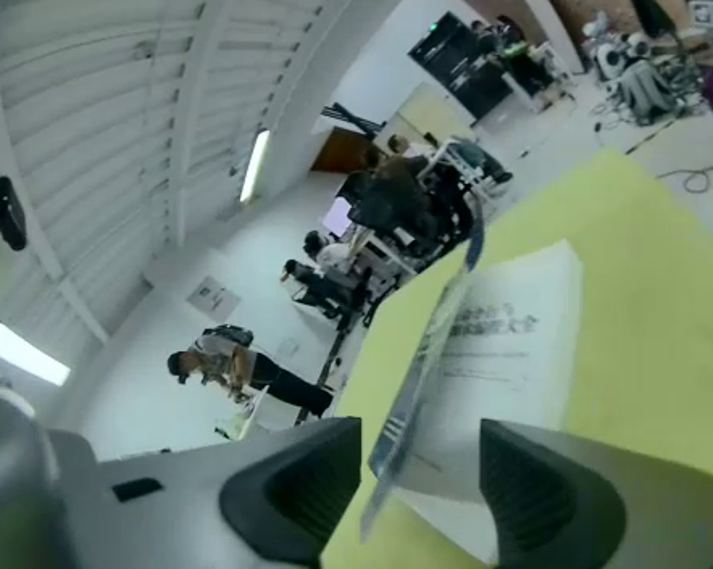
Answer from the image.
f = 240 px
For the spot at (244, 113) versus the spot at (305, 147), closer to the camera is the spot at (244, 113).
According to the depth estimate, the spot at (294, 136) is 12.3 ft from the camera.
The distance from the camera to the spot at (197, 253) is 10.8 ft.
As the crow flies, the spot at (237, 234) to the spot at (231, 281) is 3.2 ft.
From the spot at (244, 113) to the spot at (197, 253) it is 6.3 ft.
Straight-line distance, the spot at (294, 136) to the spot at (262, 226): 5.5 ft.
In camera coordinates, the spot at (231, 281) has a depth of 12.3 ft.
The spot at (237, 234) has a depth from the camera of 14.0 ft.
